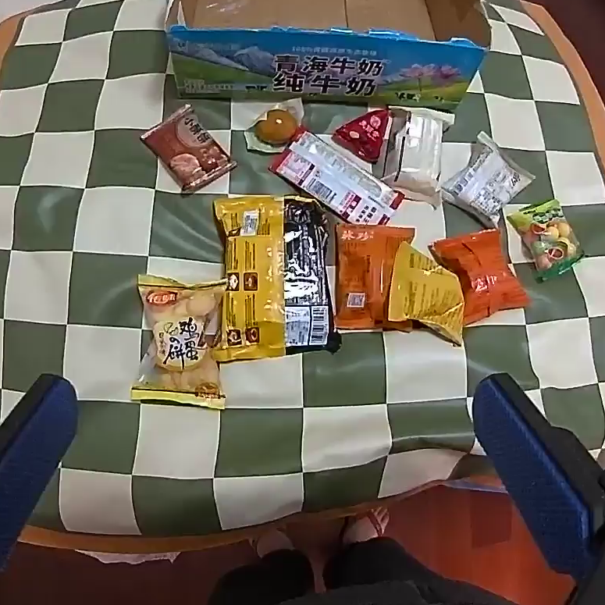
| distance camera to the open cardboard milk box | 0.435 m |
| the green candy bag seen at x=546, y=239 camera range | 0.434 m |
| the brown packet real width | 0.053 m |
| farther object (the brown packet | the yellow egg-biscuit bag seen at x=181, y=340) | The brown packet |
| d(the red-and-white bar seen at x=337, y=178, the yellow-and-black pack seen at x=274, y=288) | 0.123 m |
